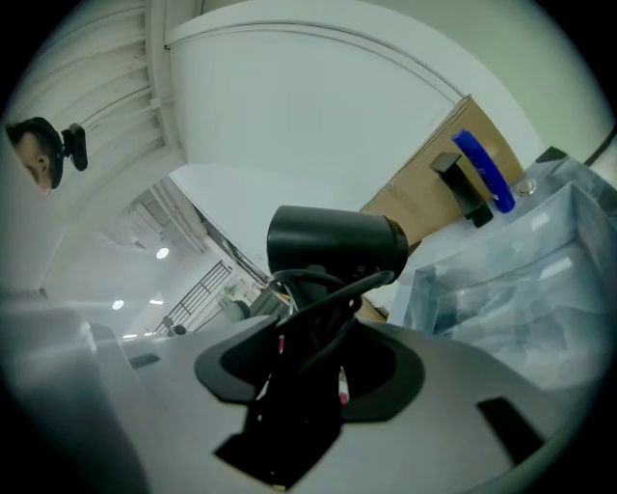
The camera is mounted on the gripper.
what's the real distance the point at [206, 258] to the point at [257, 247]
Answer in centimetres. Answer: 530.7
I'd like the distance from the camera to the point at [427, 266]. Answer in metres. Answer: 0.308
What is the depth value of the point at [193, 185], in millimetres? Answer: 1521
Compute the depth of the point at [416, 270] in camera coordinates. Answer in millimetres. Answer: 338
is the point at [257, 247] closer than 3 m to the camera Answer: yep
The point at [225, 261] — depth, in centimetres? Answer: 529.6
